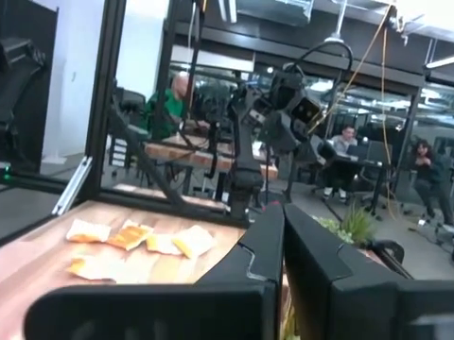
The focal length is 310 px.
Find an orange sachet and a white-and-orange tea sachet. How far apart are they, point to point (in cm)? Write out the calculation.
Orange sachet: at (132, 234), depth ≈ 58.7 cm
White-and-orange tea sachet: at (86, 232), depth ≈ 56.6 cm
Gap in the image plane ≈ 7.8 cm
Depth gap = 58.7 − 56.6 = 2.1 cm
Distance = √(gap in the image plane² + depth gap²) = √(7.8² + 2.1²) = 8.1 cm
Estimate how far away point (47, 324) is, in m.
0.034
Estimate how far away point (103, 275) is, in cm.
45.3
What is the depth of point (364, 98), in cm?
433.5
